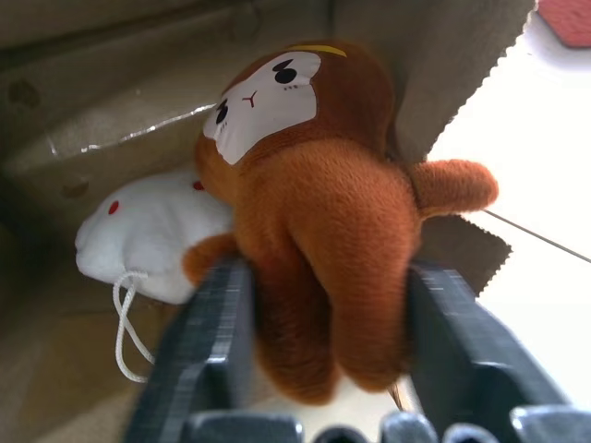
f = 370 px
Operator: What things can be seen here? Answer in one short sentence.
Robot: A brown plush monkey and a white plush toy with a cord are in a brown paper bag or box, with dark gripper fingers in front.
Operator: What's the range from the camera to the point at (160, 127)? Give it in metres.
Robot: 0.21 m
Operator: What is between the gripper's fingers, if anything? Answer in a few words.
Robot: The brown plush monkey's legs
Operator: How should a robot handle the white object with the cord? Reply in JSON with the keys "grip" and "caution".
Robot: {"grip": "squeeze its soft body gently", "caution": "keep the looped cord from snagging"}
